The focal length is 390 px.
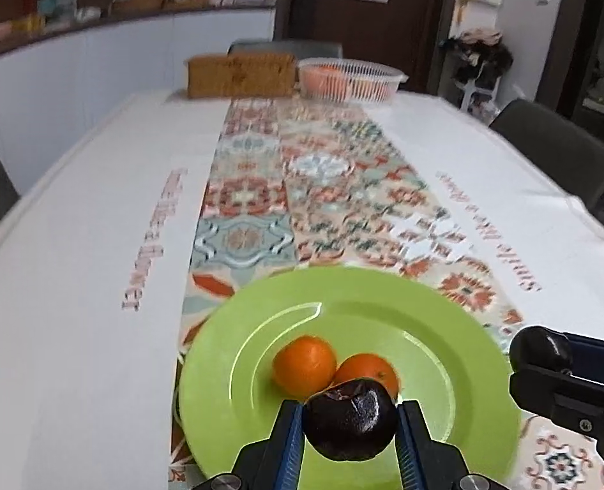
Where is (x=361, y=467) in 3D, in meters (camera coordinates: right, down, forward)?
(0.031, 0.124, 0.192)

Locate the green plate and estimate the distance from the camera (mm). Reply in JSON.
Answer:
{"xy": [239, 389], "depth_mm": 229}

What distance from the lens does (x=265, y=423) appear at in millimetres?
214

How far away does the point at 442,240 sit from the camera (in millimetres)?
406

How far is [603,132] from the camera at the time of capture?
166.7 centimetres

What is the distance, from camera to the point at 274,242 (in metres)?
0.383

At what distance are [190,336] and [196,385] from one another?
0.063 metres

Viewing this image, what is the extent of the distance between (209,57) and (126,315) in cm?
77.6

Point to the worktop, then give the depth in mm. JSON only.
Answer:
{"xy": [34, 325], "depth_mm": 278}

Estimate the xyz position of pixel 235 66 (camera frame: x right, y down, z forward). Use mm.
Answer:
(-160, -419, 840)

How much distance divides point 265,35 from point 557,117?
1.385m

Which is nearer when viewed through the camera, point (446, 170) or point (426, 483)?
point (426, 483)

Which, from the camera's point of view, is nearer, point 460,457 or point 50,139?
point 460,457

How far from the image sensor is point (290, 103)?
33.41 inches

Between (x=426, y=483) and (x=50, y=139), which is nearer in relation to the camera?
(x=426, y=483)

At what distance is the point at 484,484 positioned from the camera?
63 millimetres

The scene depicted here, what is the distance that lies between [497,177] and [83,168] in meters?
0.664

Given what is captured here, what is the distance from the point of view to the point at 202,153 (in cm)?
57.5

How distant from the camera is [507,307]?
319 mm
